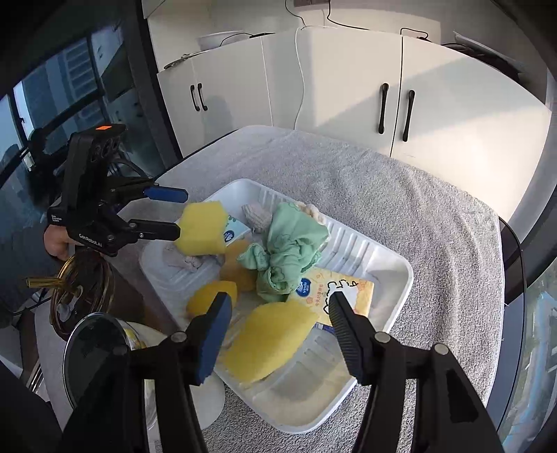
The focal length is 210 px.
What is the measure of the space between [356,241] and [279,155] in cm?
26.9

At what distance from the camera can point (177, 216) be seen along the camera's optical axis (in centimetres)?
31.8

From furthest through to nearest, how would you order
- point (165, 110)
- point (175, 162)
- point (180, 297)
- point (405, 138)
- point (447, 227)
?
point (175, 162) > point (165, 110) > point (405, 138) > point (447, 227) > point (180, 297)

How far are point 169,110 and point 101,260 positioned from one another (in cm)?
115.0

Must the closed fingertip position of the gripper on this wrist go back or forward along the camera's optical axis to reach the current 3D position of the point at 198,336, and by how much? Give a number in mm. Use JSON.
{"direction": "back", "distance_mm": 52}

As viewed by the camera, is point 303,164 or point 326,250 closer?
point 326,250

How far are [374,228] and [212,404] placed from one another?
0.268 metres

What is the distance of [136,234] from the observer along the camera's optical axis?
0.168 meters

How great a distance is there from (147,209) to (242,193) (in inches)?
7.70

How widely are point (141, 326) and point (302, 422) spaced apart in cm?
13.1

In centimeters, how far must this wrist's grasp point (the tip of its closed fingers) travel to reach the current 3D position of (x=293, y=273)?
2.8

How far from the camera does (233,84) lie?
0.572 metres

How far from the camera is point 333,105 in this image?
45.1 cm

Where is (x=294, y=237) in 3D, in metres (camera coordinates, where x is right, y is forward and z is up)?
(0.011, 0.149, 0.003)

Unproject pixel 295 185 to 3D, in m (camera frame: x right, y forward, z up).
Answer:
(0.027, 0.336, 0.091)

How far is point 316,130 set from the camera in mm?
537

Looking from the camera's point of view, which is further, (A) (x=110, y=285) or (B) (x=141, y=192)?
(B) (x=141, y=192)

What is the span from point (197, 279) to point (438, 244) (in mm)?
315

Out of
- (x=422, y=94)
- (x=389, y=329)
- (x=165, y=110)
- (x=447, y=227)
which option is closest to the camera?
(x=389, y=329)

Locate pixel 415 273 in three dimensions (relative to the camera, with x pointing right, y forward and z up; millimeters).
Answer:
(160, 212, -37)

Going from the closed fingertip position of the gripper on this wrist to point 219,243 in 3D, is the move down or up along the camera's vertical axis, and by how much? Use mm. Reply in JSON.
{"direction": "up", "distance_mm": 34}

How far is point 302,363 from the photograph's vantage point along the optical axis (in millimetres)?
168

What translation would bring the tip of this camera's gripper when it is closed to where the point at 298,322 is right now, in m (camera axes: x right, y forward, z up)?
(0.012, 0.012, -0.020)

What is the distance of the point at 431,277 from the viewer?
0.205 m

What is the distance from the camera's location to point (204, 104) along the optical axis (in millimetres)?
718

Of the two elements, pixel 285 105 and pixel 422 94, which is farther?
pixel 285 105

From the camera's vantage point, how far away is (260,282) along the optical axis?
0.566ft
